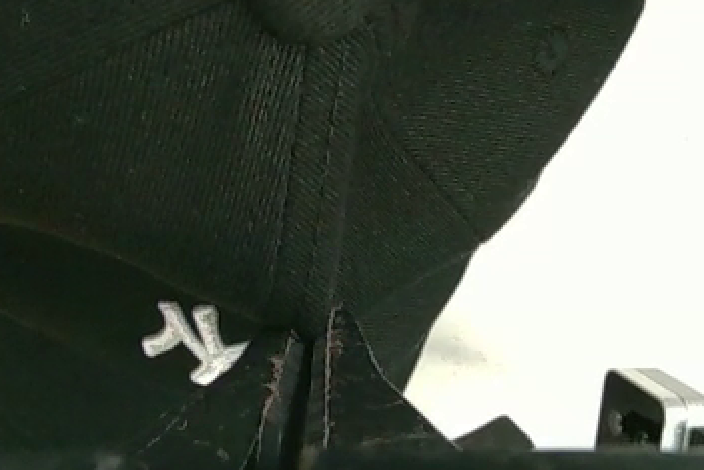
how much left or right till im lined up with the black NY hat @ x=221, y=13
Left: 0.015 metres.
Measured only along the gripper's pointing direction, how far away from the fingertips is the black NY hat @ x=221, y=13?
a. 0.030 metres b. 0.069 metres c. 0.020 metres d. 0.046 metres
a.
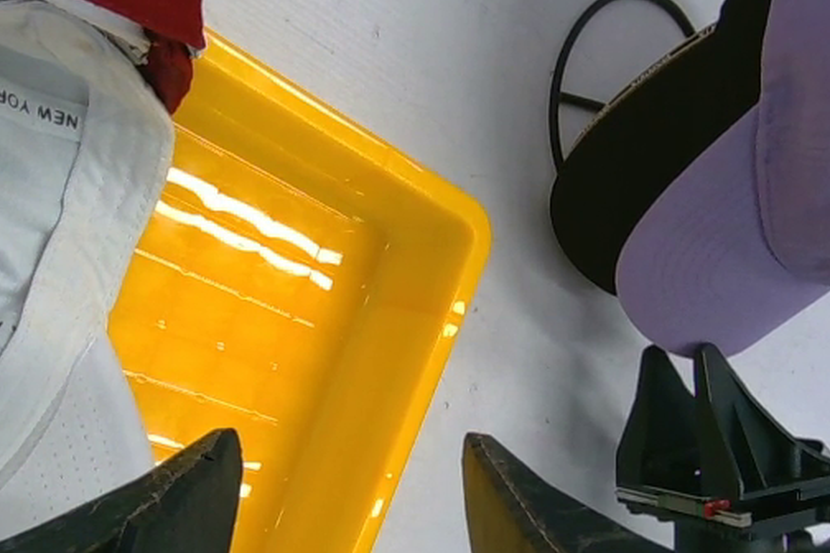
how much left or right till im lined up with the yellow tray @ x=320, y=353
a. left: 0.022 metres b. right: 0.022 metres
a.
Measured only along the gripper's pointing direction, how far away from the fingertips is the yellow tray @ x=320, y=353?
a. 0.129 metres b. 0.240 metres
a.
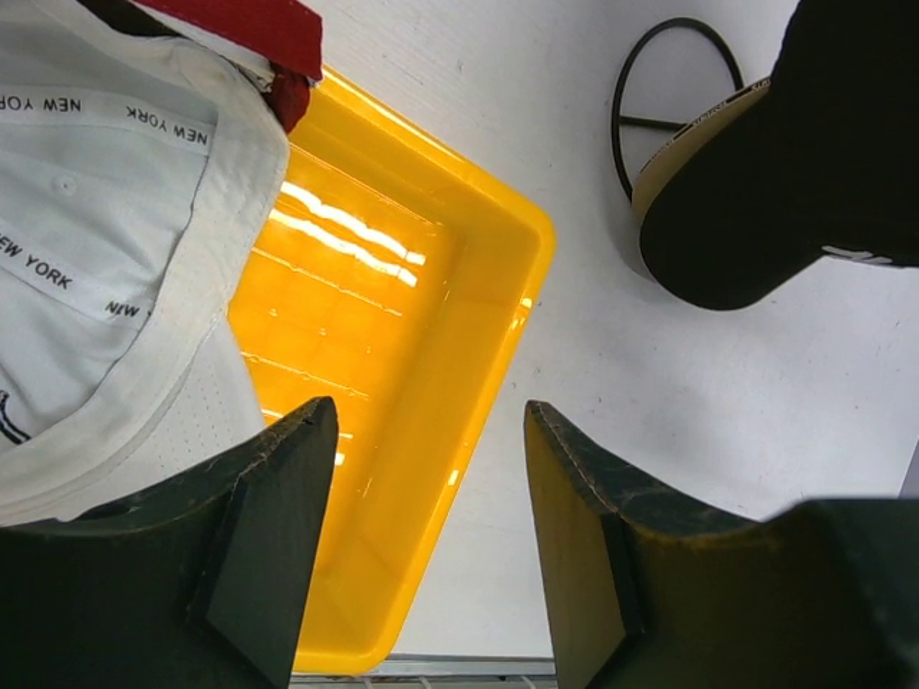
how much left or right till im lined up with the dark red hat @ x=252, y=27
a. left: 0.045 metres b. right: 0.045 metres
a.
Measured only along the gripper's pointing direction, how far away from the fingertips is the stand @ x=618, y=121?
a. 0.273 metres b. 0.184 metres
a.
